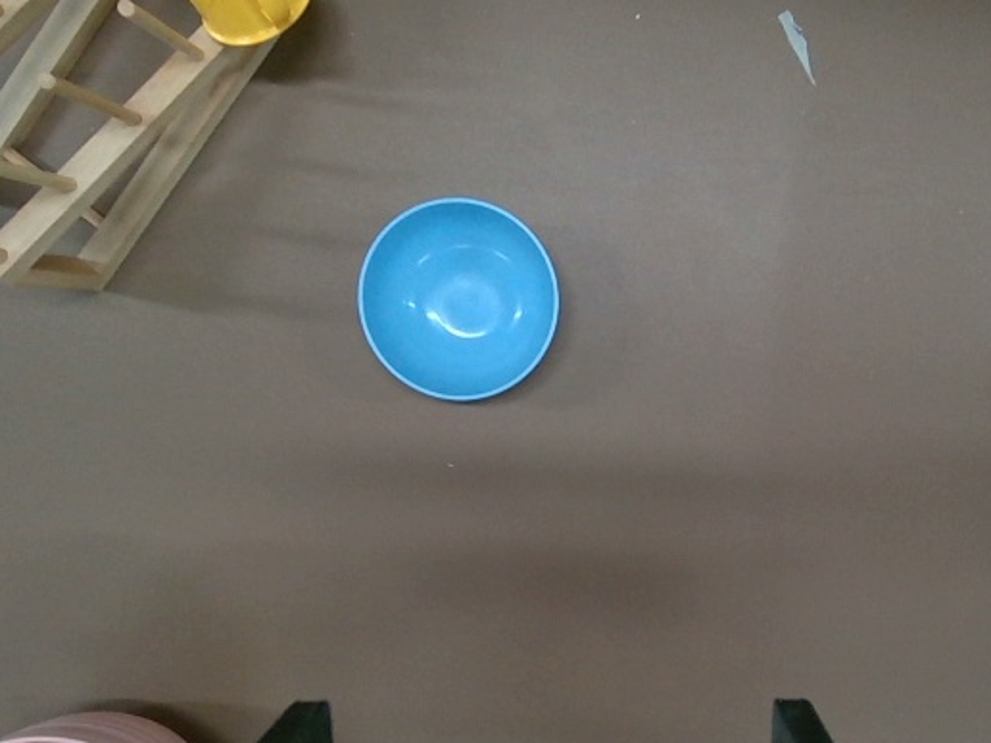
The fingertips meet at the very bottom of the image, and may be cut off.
To line the hand up with the blue bowl at (456, 300), how far left or right, and how far up or down (meters)? Number only. Use signs: + is left and up.
Answer: (0.096, 0.126)
how far do I still have to push forward to be even with the blue bowl at (456, 300)
Report lengths in meters. Number only.
Answer: 0.389
